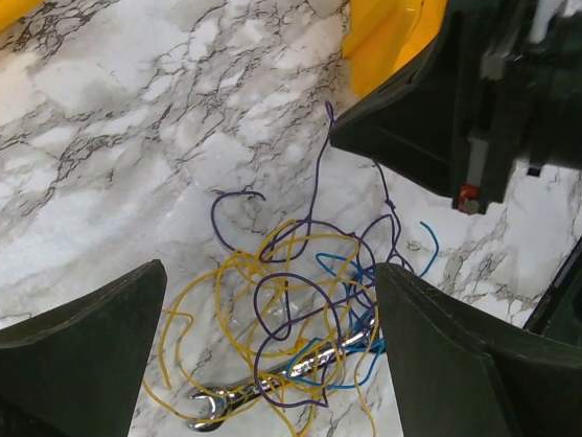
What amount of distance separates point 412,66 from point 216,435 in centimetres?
22.2

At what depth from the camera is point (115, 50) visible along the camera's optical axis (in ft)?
0.81

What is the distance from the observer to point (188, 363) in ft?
0.76

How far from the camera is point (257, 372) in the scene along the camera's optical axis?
246 mm

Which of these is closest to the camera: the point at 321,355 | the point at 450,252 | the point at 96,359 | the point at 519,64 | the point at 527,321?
the point at 96,359

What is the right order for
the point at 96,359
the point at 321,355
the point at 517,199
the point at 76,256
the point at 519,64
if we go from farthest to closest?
the point at 517,199 → the point at 321,355 → the point at 76,256 → the point at 519,64 → the point at 96,359

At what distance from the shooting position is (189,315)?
23.6cm

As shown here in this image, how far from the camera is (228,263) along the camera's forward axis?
9.89 inches

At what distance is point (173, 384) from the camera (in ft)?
0.74

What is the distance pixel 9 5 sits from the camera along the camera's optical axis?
0.20 m

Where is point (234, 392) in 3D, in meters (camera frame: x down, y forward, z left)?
(0.101, 0.236, 0.033)

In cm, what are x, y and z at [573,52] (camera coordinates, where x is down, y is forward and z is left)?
(-5.5, 13.5, -9.3)

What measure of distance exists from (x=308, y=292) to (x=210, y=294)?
0.07 m

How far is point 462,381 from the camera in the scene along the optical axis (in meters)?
0.08

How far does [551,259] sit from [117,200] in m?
0.37

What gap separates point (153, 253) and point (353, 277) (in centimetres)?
13.5

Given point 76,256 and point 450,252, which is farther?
point 450,252

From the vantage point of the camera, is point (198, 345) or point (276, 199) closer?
point (198, 345)

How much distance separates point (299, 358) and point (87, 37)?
233mm

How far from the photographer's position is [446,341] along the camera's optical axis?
8.5 cm

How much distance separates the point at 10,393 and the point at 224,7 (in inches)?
10.96

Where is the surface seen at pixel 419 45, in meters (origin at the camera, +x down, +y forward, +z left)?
(-0.147, 0.348, -0.109)

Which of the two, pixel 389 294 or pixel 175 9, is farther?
pixel 175 9
